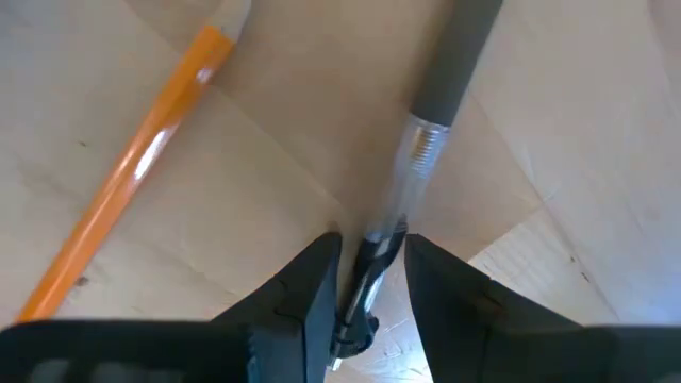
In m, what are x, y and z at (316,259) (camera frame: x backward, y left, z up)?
(-0.080, 0.006, -0.016)

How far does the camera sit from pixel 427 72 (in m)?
0.078

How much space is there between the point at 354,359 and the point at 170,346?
10.2 cm

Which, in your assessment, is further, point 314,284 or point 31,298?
point 31,298

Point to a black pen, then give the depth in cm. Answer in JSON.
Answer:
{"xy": [427, 127], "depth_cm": 8.3}

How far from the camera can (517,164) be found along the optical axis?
9.4cm

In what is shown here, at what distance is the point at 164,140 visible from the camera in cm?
7.6

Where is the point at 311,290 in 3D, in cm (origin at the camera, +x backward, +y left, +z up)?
(-6.5, 0.6, -1.9)

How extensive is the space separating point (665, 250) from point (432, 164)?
0.102 metres

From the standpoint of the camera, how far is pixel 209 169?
3.24 inches

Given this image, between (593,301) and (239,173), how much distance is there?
137 mm

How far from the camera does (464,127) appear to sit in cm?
8.7

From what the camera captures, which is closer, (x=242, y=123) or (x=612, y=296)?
(x=242, y=123)

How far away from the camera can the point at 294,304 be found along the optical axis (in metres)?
0.060

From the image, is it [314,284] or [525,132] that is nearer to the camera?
[314,284]

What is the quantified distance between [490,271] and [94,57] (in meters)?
0.121

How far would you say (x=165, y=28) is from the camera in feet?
0.221

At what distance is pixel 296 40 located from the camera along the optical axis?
0.072 metres
